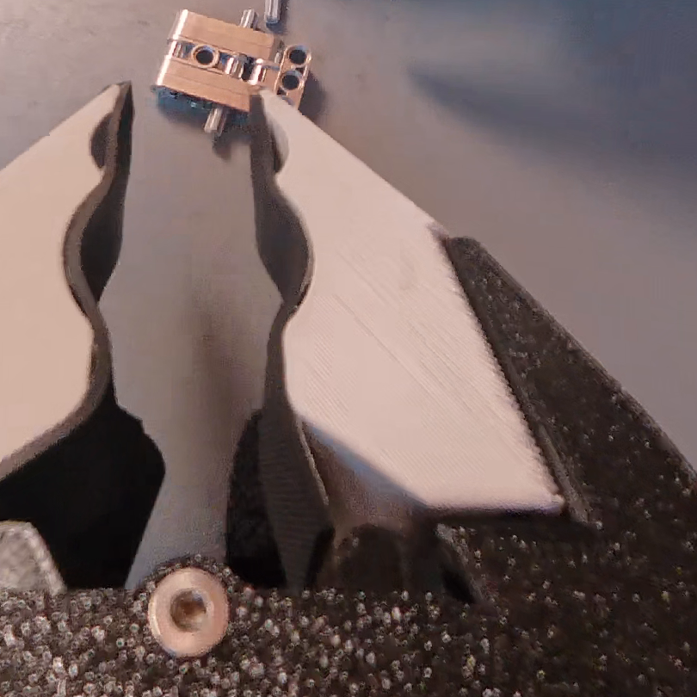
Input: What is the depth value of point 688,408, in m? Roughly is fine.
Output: In this image, the depth of point 688,408 is roughly 0.19 metres.
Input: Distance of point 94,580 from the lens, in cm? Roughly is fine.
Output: From the lens, point 94,580 is about 16 centimetres away.
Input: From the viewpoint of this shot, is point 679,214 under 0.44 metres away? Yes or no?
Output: Yes.
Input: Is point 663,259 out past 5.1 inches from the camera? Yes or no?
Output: Yes.
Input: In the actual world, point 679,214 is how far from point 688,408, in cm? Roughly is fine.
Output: Measured in 3D, the distance from point 679,214 to point 688,408 is 5 centimetres.
